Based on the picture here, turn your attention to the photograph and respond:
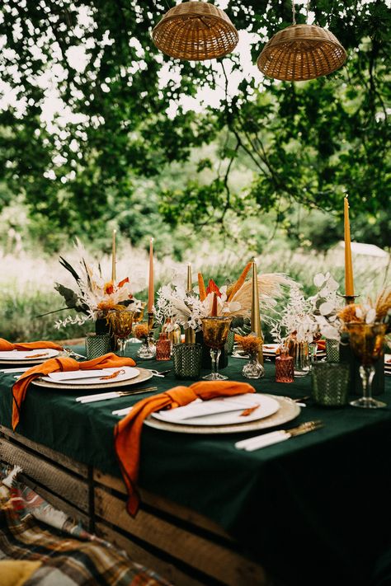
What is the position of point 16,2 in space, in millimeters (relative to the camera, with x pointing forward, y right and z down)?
(4426, -1583, -2574)

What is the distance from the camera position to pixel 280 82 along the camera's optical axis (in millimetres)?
4652

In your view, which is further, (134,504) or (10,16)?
(10,16)

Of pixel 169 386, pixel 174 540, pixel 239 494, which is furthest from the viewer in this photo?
pixel 169 386

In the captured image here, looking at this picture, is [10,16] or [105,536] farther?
[10,16]

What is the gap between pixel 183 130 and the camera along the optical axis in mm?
5219

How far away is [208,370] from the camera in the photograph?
5.59 feet

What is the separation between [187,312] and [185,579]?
0.82 metres

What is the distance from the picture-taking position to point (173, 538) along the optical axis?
0.99 metres

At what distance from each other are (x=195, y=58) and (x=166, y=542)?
6.27 ft

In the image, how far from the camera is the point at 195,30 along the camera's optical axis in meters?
2.08

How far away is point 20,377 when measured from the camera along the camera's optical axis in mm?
1476

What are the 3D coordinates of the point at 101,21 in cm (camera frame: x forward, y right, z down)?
(459, -86, -249)

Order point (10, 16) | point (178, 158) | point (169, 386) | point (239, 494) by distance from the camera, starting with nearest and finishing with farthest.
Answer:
1. point (239, 494)
2. point (169, 386)
3. point (10, 16)
4. point (178, 158)

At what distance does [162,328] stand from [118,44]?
357cm

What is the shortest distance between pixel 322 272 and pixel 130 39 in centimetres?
280

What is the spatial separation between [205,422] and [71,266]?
1118mm

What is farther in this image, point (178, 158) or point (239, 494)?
point (178, 158)

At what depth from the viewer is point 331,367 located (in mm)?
1177

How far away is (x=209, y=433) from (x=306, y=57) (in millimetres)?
1787

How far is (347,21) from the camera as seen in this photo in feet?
10.8

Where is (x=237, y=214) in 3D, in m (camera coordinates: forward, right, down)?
(5.43, 0.45, -0.85)

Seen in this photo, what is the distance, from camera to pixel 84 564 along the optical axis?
0.93 m
